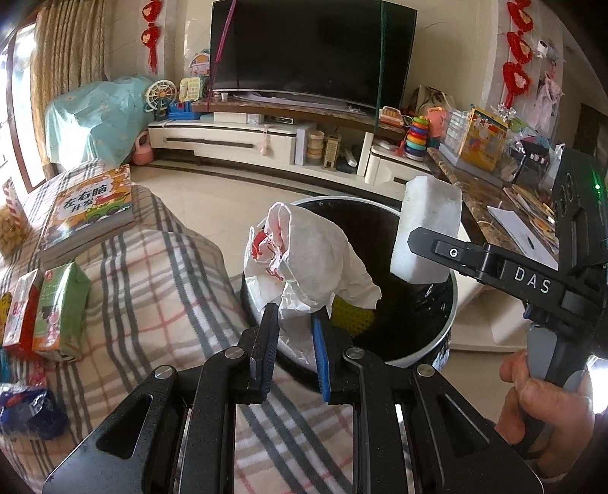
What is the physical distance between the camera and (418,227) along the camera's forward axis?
5.66 inches

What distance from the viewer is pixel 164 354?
139 millimetres

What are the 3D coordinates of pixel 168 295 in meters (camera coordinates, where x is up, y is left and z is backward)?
(-0.037, 0.102, -0.172)

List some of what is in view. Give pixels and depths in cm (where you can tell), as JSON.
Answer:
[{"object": "trash bin", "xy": [429, 352]}, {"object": "blue wrapper", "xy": [27, 414]}, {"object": "marble counter", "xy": [490, 198], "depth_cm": 52.1}, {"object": "plaid cloth", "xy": [152, 274], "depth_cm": 18.8}, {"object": "picture book", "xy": [91, 213]}, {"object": "crumpled white paper bag", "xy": [304, 262], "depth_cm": 10.5}]

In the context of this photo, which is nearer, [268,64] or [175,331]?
[175,331]

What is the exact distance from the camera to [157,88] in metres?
1.206

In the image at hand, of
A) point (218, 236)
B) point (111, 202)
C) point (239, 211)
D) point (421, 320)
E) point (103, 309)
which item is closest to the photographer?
point (103, 309)

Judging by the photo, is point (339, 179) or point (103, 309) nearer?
point (103, 309)

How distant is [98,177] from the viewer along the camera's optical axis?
0.288 m

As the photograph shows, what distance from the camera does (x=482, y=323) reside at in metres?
0.592

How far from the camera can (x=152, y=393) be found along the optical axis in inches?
2.03

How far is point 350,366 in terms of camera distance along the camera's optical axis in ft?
0.234

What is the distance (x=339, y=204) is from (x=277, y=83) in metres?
1.306

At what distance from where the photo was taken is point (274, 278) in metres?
0.123

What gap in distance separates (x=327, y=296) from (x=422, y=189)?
10.4 cm

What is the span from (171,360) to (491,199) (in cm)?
83.2

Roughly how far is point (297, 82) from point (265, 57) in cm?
26.8

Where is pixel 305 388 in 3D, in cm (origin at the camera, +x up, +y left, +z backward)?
(-9.2, -0.9, -13.6)
